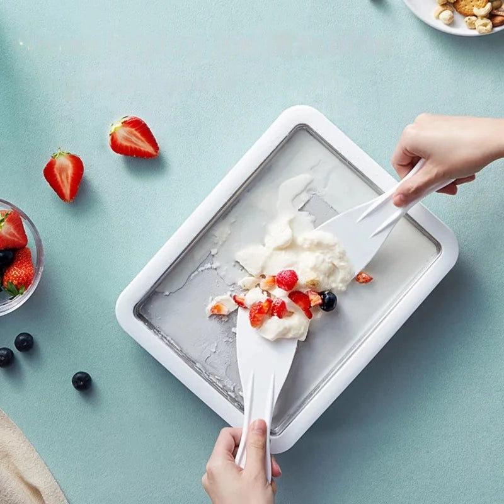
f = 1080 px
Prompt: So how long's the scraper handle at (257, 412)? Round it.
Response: About 3 inches.

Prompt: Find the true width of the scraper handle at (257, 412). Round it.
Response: About 1 inch.

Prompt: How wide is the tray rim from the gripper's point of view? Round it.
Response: About 7 inches.

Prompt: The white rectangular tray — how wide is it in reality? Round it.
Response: About 8 inches.

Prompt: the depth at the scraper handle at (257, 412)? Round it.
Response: About 35 inches.

